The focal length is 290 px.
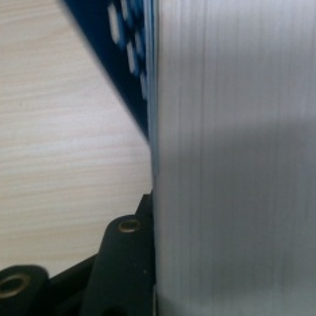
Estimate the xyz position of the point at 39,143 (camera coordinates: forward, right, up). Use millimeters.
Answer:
(314, -116, 14)

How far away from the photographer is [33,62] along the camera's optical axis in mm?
312

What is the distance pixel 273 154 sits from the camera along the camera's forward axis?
5.8cm

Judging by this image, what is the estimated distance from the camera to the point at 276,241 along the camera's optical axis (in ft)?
0.200

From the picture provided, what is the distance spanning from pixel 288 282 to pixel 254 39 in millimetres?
52

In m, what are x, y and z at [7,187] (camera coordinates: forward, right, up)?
(0.321, -0.149, -0.029)

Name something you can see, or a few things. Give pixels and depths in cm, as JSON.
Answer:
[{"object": "thick blue-covered book", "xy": [262, 160], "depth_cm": 5.8}]

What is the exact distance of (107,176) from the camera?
308 mm

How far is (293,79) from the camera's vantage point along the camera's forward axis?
0.055 metres

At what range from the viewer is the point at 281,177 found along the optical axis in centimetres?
5.8

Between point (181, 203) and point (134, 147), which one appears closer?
point (181, 203)

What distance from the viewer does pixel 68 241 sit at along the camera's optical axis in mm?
316

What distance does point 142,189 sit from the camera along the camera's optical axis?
0.998 feet

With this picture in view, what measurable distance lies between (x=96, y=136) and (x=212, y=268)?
0.258m

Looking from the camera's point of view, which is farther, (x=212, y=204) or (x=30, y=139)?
(x=30, y=139)
